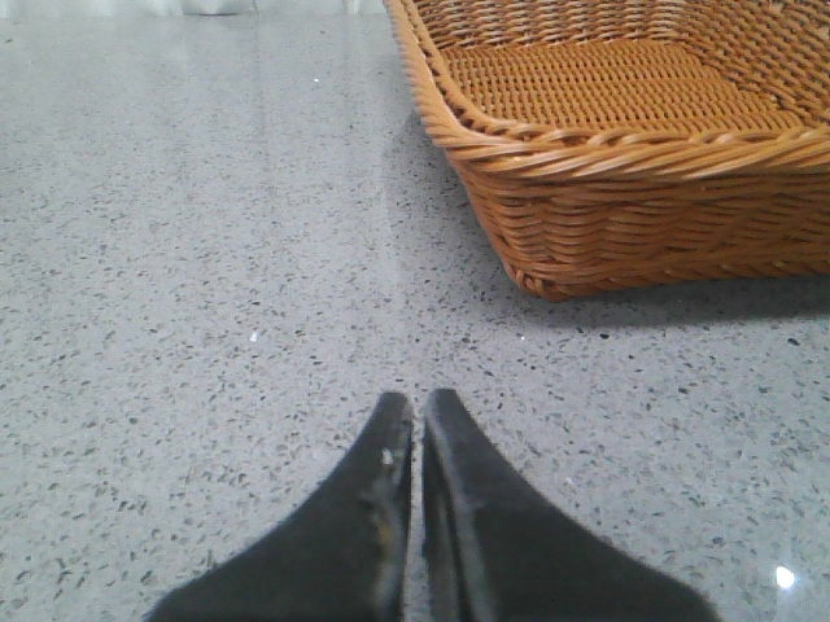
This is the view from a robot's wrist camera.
1. What advance is still needed to bring the fingertips level with the brown basket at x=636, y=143 in inches? Use a full sentence.
Along where the gripper points, the separation between its tips and the brown basket is 2.9in.
2. Relative to my gripper, is the brown basket on the left or the right? Use a full sentence.
In the photo, the brown basket is found to the right of the gripper.
